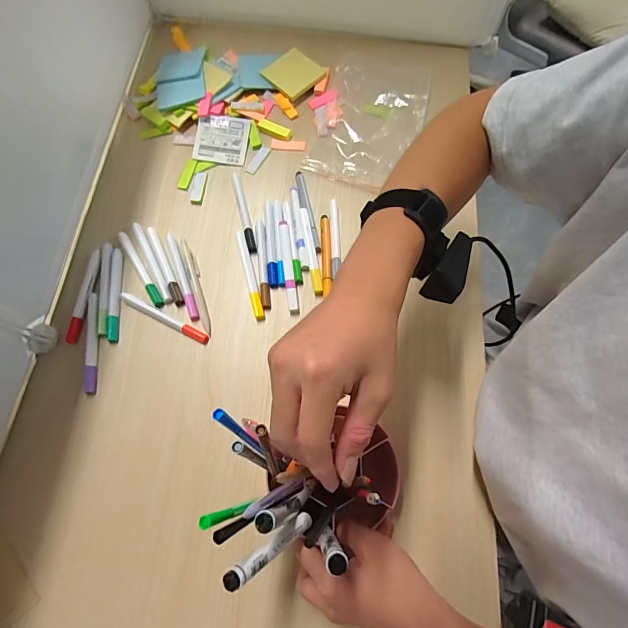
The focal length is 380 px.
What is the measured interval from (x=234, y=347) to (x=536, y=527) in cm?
36.1

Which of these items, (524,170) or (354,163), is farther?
(354,163)

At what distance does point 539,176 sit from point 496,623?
0.399 metres

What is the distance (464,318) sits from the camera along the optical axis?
48.5cm

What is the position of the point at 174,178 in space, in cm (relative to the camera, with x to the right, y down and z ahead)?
(-20.5, -19.9, 56.7)

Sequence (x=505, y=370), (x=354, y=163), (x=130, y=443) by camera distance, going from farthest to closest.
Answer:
(x=354, y=163) > (x=130, y=443) > (x=505, y=370)

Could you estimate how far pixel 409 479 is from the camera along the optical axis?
0.432m

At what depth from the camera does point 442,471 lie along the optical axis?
17.10 inches

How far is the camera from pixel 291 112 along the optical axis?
601 mm

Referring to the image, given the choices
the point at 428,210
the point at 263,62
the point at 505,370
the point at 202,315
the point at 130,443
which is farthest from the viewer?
the point at 263,62

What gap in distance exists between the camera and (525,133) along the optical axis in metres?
0.304

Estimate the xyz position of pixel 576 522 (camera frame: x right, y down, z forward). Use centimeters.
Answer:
(19.2, 15.2, 27.0)

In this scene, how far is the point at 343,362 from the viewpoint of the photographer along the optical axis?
0.227 meters

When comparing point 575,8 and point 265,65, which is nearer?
point 265,65

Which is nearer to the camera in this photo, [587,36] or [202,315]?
[202,315]

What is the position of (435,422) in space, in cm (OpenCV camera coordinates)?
(14.8, 13.2, 45.6)

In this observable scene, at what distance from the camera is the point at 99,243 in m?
0.524

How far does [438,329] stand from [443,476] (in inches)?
6.91

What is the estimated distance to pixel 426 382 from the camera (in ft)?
1.543

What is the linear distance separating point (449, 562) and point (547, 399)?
198 millimetres

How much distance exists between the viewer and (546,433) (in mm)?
321

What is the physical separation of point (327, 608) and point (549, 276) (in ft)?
1.254

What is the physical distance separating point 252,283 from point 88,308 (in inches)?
8.26
